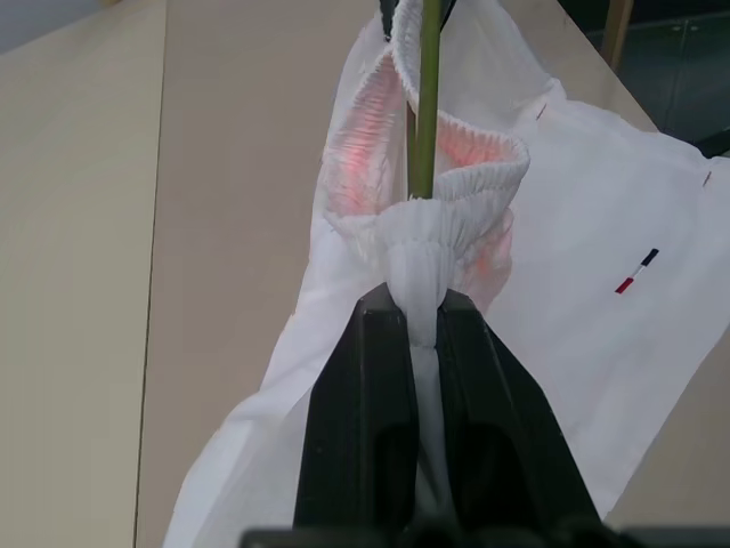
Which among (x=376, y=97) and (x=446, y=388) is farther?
(x=376, y=97)

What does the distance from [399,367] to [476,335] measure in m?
0.01

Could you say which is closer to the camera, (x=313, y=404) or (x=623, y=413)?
(x=313, y=404)

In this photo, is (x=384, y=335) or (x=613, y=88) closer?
(x=384, y=335)

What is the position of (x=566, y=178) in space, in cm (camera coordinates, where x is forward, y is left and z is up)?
(29.6, -13.3, 6.3)

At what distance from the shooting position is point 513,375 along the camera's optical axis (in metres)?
0.07

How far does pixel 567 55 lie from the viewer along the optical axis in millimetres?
355

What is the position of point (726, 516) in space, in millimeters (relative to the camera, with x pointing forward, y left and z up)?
(200, -163, -110)

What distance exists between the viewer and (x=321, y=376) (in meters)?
0.07

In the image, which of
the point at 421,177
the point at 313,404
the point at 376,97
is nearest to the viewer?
the point at 313,404

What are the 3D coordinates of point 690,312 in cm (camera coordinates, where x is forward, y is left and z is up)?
(24.0, -17.7, -2.1)

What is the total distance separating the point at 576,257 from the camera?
0.883ft

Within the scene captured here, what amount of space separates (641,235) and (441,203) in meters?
0.24

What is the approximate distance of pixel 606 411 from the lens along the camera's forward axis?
9.06 inches

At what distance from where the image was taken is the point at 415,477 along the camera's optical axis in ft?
0.20

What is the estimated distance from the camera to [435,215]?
0.08 meters

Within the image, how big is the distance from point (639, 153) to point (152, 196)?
1.299 feet

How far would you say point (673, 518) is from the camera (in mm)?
205

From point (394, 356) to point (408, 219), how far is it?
2.7cm

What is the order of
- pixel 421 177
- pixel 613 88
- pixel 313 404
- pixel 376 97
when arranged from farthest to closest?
pixel 613 88, pixel 376 97, pixel 421 177, pixel 313 404

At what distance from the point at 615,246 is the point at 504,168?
0.647ft

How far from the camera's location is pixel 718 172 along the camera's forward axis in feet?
0.88

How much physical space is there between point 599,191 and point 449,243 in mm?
248
